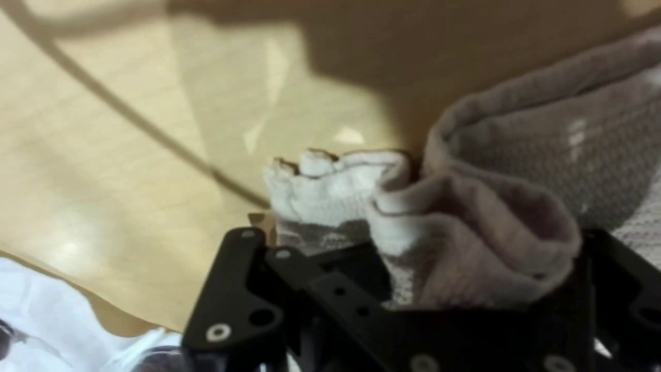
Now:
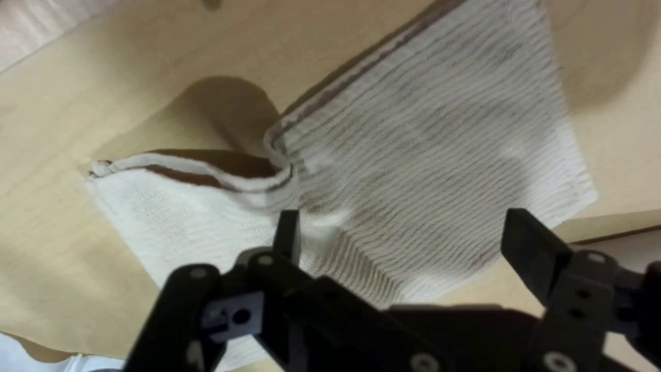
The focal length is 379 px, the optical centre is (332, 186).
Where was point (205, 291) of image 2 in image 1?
on the gripper
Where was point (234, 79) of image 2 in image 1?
out of view
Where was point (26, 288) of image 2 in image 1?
[108, 240]
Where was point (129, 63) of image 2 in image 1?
out of view
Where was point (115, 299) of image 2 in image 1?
hidden
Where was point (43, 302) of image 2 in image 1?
[128, 262]
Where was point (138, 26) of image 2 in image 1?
out of view
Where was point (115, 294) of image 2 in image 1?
hidden
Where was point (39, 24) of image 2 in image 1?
out of view
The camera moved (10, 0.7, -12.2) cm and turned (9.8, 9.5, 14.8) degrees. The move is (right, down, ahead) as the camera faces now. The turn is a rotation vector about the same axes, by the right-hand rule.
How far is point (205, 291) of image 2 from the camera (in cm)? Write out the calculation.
Same point in image 1: it moves with the camera, so can't triangulate
Estimated depth: about 10.0 cm
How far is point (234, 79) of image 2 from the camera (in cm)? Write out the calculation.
Same point in image 1: out of view, so can't triangulate
Estimated depth: about 22.6 cm
